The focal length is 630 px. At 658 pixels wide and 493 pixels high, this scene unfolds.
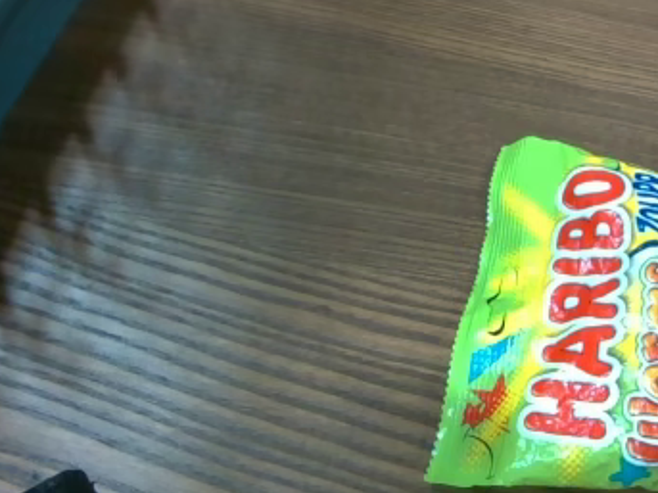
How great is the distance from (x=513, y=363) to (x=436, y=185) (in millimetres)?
86

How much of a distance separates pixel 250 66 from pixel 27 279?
124 mm

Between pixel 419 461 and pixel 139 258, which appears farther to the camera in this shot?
pixel 139 258

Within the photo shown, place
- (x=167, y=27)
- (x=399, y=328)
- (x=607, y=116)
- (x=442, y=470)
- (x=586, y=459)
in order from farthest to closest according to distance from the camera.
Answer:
(x=167, y=27)
(x=607, y=116)
(x=399, y=328)
(x=442, y=470)
(x=586, y=459)

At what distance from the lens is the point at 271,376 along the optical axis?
0.210 metres

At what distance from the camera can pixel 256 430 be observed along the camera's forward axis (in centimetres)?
20.1

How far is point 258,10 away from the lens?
302mm

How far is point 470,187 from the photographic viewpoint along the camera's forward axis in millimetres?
245

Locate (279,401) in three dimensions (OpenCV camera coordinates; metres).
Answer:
(-0.015, 0.051, 0.205)

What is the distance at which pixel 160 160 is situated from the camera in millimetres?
258

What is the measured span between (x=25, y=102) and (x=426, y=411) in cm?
20.4

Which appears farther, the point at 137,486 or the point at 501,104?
the point at 501,104

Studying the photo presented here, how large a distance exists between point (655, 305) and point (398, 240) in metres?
0.095

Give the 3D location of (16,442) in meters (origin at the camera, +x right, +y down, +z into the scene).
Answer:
(-0.095, 0.061, 0.204)

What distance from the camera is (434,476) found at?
0.184 metres

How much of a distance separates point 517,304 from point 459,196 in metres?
0.058

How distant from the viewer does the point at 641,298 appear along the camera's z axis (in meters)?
0.180

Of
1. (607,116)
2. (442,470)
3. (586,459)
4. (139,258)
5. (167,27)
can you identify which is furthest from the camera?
(167,27)

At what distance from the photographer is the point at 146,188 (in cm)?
25.1

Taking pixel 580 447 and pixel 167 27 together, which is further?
pixel 167 27

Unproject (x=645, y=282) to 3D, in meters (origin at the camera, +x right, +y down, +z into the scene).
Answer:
(0.099, 0.011, 0.182)

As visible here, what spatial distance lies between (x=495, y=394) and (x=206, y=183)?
0.448 feet

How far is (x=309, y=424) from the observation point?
0.658 ft
